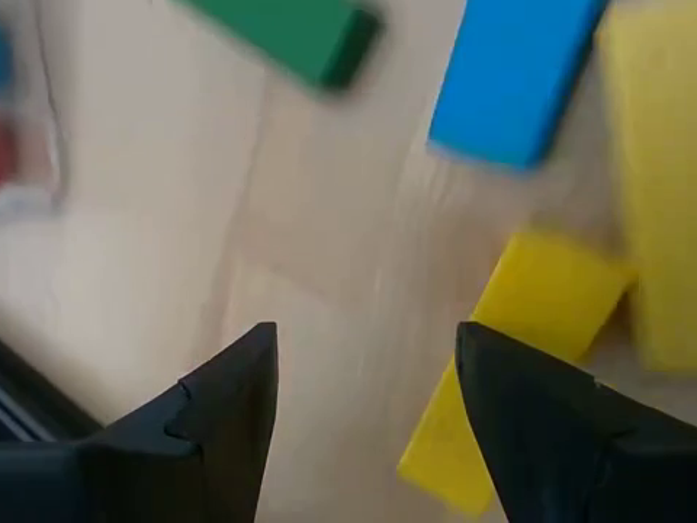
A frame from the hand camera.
If the gripper were to line up with the green block, would it shift left or right?
left
On the wrist camera, does the arm need to shift up or down to be pointed dead at the green block?
up
From where this photo was taken, how far away is the green block (mm)? Just the number.
122
